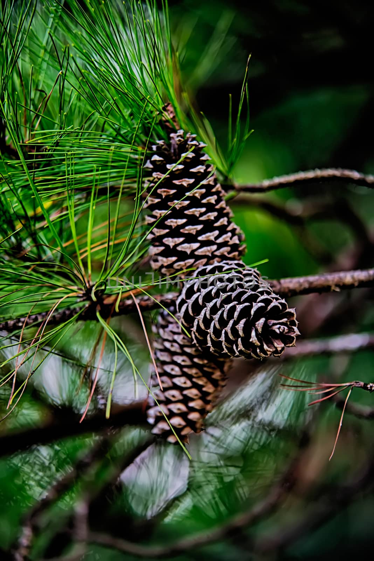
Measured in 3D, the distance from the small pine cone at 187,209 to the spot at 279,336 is 4.1 inches.
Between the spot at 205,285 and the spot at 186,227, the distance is 1.6 inches.
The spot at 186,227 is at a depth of 14.7 inches.
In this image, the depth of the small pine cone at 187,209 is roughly 14.8 inches.
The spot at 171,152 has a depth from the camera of 15.2 inches.
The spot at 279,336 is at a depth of 12.8 inches.
